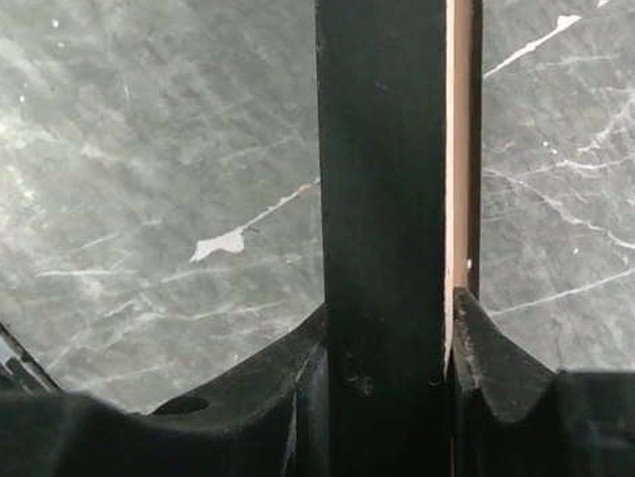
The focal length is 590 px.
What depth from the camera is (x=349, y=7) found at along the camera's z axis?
8.5 centimetres

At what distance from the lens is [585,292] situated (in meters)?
0.460

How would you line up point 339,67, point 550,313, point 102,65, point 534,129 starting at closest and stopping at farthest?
point 339,67
point 102,65
point 534,129
point 550,313

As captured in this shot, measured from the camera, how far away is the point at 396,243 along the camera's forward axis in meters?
0.090

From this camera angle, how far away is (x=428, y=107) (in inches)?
3.38

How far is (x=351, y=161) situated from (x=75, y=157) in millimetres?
308

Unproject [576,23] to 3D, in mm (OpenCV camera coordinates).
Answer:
(194, -163, 412)

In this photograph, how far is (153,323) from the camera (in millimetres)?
389

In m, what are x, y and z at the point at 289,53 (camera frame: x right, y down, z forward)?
(-0.016, -0.116, 0.374)

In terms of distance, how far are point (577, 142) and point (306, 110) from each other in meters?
0.215

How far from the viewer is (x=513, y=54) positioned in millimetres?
406

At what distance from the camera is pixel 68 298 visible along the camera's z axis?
0.376 m

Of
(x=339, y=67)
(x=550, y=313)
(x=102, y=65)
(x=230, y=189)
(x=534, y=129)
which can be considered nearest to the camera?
(x=339, y=67)

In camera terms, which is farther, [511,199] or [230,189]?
[511,199]

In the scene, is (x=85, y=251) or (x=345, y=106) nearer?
(x=345, y=106)

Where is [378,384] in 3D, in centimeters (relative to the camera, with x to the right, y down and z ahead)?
(1.0, 2.4, 9.6)

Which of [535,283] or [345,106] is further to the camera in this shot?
[535,283]

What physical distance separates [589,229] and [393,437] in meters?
0.412

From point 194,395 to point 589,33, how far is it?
0.438m

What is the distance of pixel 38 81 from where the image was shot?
0.350m

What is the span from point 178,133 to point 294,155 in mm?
70

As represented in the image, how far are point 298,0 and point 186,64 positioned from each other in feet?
0.259

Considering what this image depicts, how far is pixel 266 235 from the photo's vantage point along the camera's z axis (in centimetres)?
39.4
